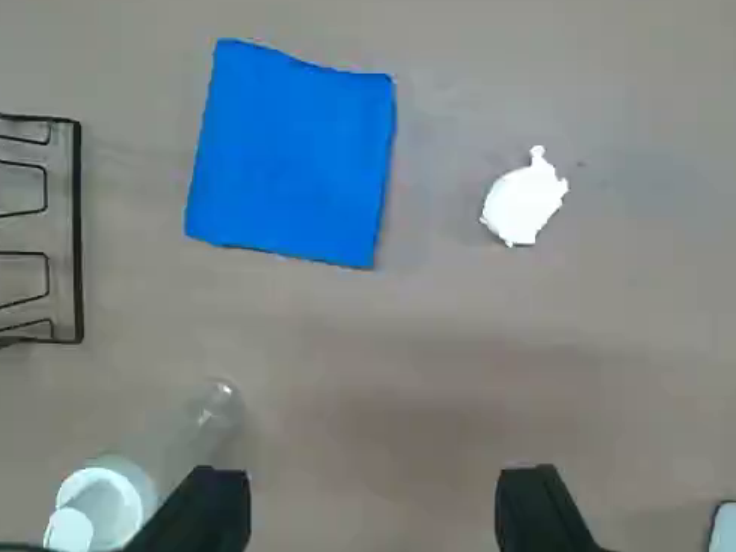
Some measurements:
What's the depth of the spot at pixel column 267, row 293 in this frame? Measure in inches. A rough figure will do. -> That's 24 inches.
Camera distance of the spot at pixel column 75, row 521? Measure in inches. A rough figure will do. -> The depth is 15 inches.
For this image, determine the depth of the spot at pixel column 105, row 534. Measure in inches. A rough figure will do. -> About 15 inches.
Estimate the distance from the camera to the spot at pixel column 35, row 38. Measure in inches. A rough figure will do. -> 24 inches, roughly.
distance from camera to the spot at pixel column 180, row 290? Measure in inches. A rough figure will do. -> About 24 inches.
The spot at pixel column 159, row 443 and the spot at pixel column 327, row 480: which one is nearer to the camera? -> Should be the spot at pixel column 159, row 443.
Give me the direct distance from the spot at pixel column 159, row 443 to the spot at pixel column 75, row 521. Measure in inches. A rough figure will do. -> Just about 4 inches.
